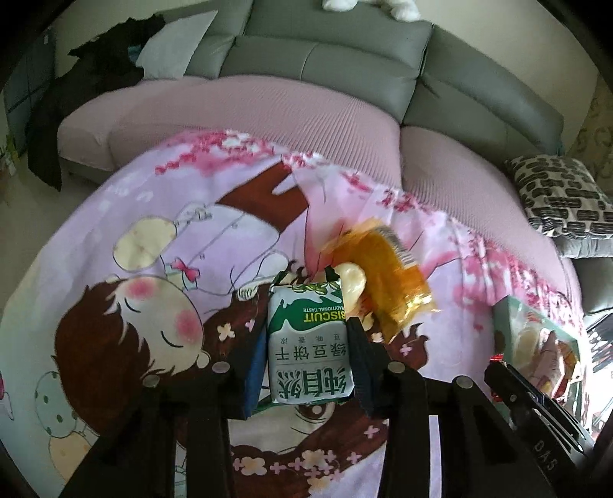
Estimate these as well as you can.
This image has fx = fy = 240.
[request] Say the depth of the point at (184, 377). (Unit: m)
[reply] roughly 0.136 metres
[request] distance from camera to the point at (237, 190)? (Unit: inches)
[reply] roughly 9.5 inches
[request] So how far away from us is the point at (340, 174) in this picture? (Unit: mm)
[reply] roughly 302 millimetres
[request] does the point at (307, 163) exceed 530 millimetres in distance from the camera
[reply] no
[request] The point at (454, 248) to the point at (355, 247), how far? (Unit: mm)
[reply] roughly 173 millimetres
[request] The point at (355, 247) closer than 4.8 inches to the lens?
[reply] no
